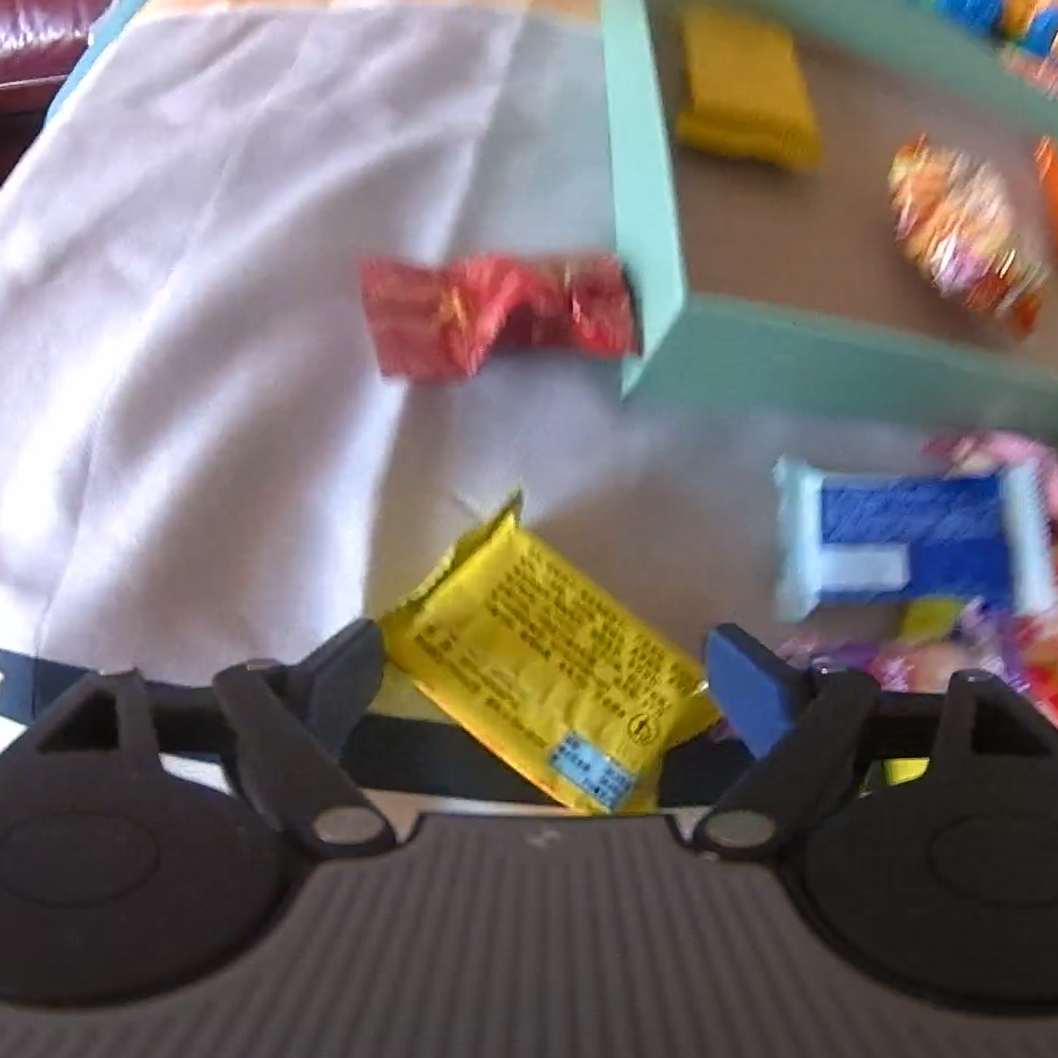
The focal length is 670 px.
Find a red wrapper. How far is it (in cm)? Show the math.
Pixel: (437, 323)
Edges: (368, 321), (633, 312)
Size in the image = sqrt((633 - 368)^2 + (321 - 312)^2) = 265 px
Real size: about 8.0 cm
Distance = focal length * real size / size in the image = 670 * 8.0 / 265 = 20.2 cm
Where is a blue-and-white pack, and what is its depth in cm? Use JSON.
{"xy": [855, 537], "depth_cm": 19.7}
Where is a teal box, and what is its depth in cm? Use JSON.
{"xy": [726, 348], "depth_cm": 18.4}
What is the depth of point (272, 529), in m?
0.183
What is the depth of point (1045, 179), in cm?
31.6
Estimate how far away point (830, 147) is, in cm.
27.7
